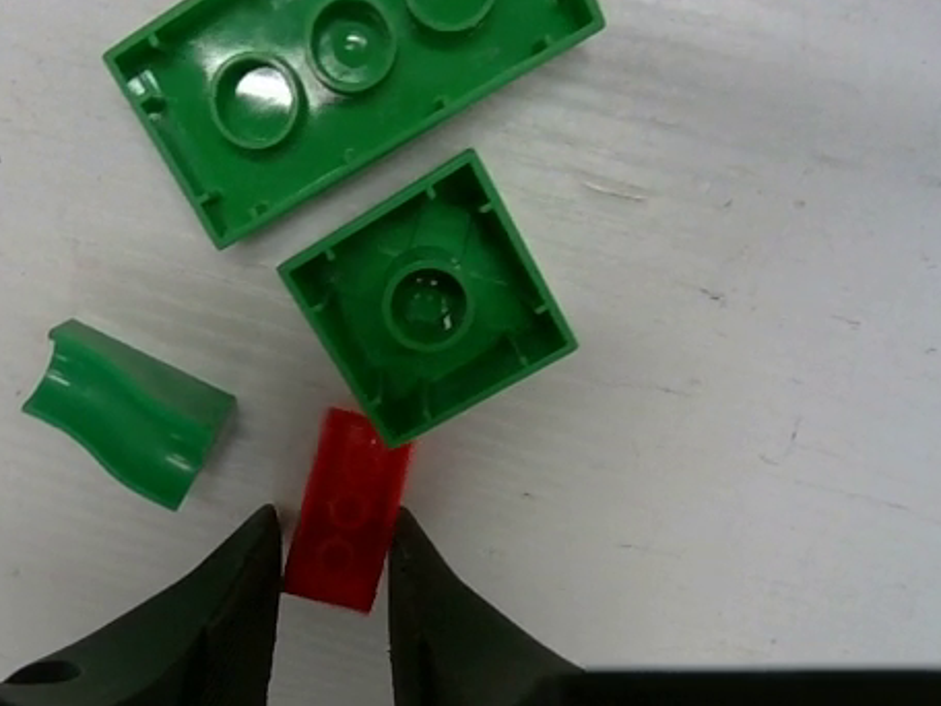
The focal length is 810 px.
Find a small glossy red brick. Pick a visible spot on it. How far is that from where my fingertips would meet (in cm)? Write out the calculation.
Where the fingertips would meet: at (333, 529), depth ≈ 14.9 cm
Small glossy red brick: at (347, 504), depth ≈ 13.7 cm
Forward = object depth - fingertip depth = 13.7 - 14.9 = -1.2 cm
Right of the fingertips ≈ 0.3 cm
Down from the fingertips ≈ -0.6 cm
Total distance = sqrt(forward^2 + right^2 + down^2) = sqrt((-1.2)^2 + 0.3^2 + (-0.6)^2) = 1.4 cm
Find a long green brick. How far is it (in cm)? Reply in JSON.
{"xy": [355, 77], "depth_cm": 11.7}
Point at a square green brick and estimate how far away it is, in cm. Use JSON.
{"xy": [426, 300], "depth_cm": 11.8}
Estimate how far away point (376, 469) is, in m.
0.137
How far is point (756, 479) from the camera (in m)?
0.144
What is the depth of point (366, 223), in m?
0.110
